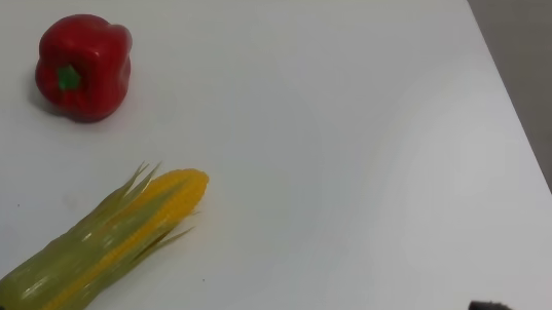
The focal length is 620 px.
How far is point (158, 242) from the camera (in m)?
0.452
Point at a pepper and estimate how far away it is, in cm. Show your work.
Position in the image: (83, 66)
Endpoints: (76, 119), (91, 14)
Span in pixels = √((91 − 76)² + (119 − 14)²) = 106 px
True span ≈ 8.9 cm
Depth = focal length × true span / span in pixels = 620 × 8.9 / 106 = 52.1 cm
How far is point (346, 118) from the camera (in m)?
0.551
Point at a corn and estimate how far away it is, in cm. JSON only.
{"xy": [94, 261], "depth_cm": 41.1}
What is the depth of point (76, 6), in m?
0.644
